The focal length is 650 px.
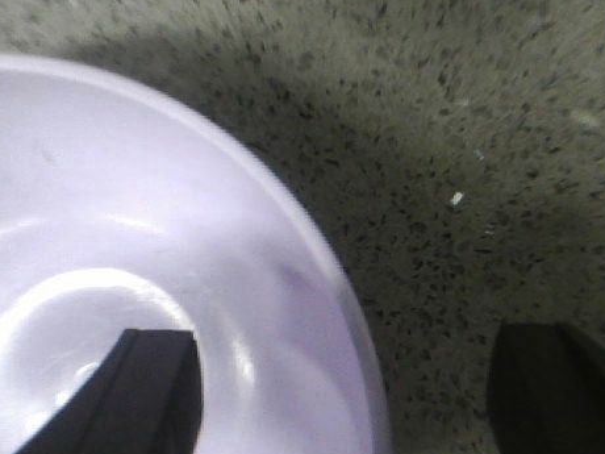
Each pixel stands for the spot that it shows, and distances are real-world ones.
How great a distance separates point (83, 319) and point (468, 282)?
93 millimetres

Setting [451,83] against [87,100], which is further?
[451,83]

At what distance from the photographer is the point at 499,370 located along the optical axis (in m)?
0.107

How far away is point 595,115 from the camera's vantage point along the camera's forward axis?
0.159 meters

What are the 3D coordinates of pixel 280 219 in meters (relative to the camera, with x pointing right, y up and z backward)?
(-0.004, 0.001, -0.117)

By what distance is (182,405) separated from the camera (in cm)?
9.7

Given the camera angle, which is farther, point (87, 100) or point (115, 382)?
point (87, 100)

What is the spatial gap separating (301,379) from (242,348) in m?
0.017

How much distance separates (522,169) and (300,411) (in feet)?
0.260

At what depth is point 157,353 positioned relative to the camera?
102 mm

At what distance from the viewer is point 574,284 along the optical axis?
159 mm

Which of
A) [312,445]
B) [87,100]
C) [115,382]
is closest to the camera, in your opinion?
[115,382]

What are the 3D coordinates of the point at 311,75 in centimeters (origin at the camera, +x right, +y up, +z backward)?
(0.2, 3.8, -16.3)

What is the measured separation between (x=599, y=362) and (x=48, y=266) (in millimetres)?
120

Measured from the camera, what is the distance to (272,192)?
112 mm

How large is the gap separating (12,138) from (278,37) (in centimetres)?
6.6

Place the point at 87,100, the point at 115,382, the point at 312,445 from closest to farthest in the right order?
the point at 115,382
the point at 87,100
the point at 312,445

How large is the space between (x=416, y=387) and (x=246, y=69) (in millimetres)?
90

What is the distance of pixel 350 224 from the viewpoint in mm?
163

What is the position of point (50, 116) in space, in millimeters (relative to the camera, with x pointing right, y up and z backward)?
(-48, 21, -127)

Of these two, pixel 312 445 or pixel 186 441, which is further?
pixel 312 445

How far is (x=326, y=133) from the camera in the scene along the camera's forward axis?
0.163 meters

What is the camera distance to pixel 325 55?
163mm
